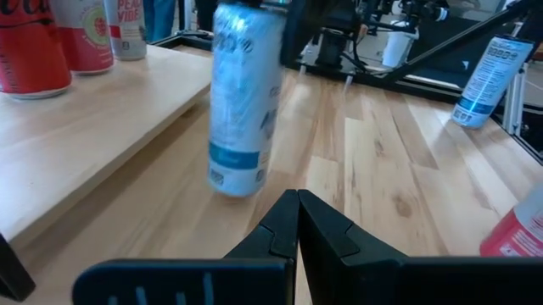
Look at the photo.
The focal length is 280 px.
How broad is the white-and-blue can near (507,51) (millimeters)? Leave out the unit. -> 58
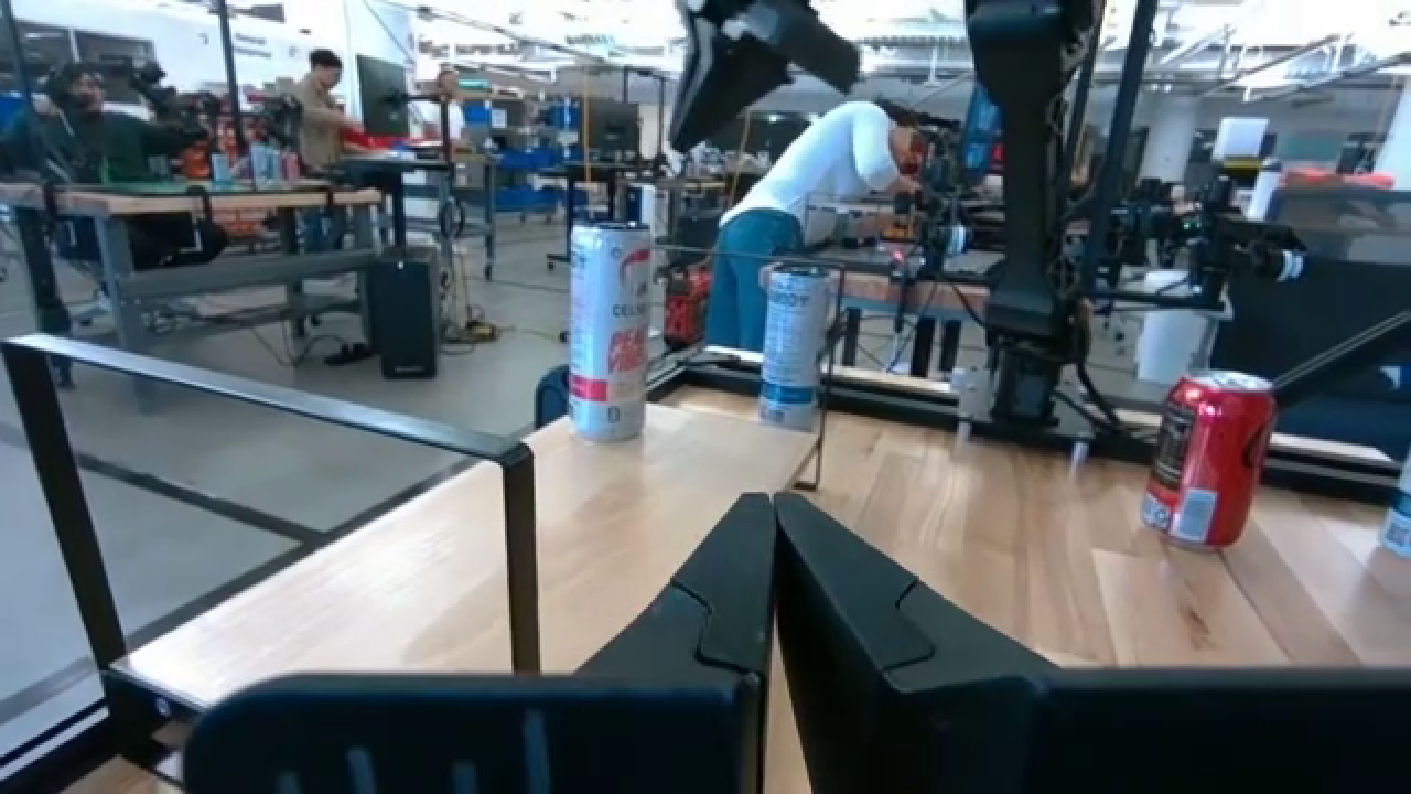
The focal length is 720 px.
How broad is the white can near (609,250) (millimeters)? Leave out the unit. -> 55
